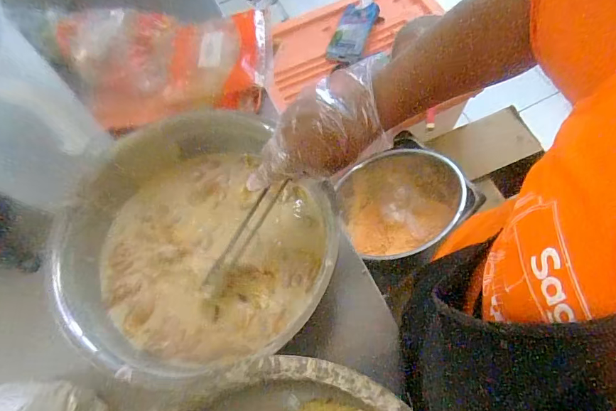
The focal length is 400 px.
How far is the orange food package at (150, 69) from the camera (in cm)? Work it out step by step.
Endpoints: (59, 54), (272, 53)
Real span: about 37.6 cm
Span in the image = sqrt((272 - 59)^2 + (54 - 53)^2) = 213 px
Depth = focal length * real span / span in the image = 400 * 37.6 / 213 = 70.6 cm
